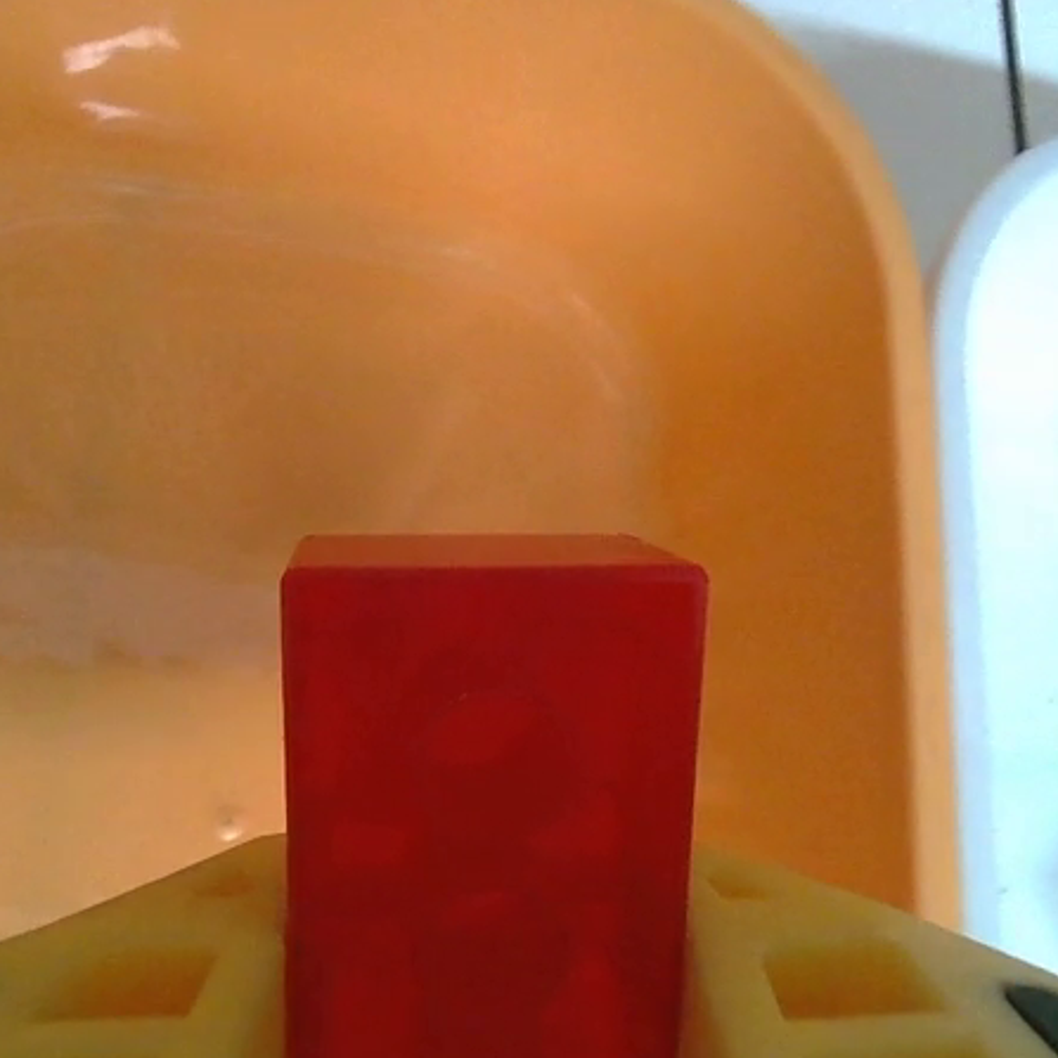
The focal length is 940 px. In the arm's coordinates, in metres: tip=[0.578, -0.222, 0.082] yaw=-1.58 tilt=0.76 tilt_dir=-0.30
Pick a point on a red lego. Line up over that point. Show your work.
Red lego: pixel (491, 791)
Where the gripper would land: (475, 888)
Gap right in the picture: about -0.007 m
Gap up in the picture: about 0.009 m
Picture right, in the arm's axes = (cos(yaw), sin(yaw)) = (cos(-1.58), sin(-1.58)) = (-0.009, -1.000)
Picture up, in the arm's axes = (-sin(yaw), cos(yaw)) = (1.000, -0.009)
Move = gap right * picture right + gap up * picture up = -0.007 * (-0.009, -1.000) + 0.009 * (1.000, -0.009) = (0.009, 0.007) m
New position = tip + move = (0.578, -0.222) + (0.009, 0.007) = (0.587, -0.215) m
Length of the move = sqrt(0.009^2 + 0.007^2) = 0.011 m
Lined up already (within 0.02 m)? 0.011 < 0.02, so yes
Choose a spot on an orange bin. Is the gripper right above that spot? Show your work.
Orange bin: pixel (301, 327)
Where the gripper would land: (475, 888)
Gap right in the picture: about -0.016 m
Gap up in the picture: about 0.090 m
Picture right, in the arm's axes = (cos(yaw), sin(yaw)) = (cos(-1.58), sin(-1.58)) = (-0.009, -1.000)
Picture up, in the arm's axes = (-sin(yaw), cos(yaw)) = (1.000, -0.009)
Move = gap right * picture right + gap up * picture up = -0.016 * (-0.009, -1.000) + 0.090 * (1.000, -0.009) = (0.090, 0.015) m
New position = tip + move = (0.578, -0.222) + (0.090, 0.015) = (0.668, -0.207) m
Length of the move = sqrt(0.090^2 + 0.015^2) = 0.091 m
Lined up (within 0.02 m)? 0.091 >= 0.02, so no
